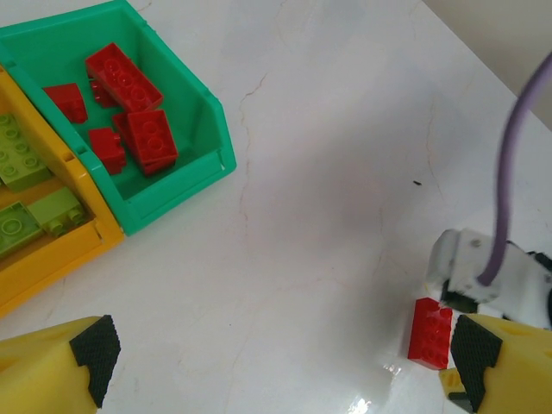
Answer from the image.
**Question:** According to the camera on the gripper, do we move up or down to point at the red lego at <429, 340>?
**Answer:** down

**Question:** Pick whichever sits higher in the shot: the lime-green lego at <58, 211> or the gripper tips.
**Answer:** the lime-green lego at <58, 211>

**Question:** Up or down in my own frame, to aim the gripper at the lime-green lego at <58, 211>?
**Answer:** down

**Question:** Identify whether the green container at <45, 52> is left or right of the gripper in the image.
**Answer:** left

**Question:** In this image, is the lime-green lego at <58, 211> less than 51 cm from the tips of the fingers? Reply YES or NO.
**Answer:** YES

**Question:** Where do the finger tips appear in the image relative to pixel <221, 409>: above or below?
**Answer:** above

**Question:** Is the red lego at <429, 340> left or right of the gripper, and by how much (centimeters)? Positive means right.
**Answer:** +14.7

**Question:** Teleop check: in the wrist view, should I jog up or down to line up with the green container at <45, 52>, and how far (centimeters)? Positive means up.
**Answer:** +6.7

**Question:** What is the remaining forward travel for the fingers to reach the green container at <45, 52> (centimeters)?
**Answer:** 24.3

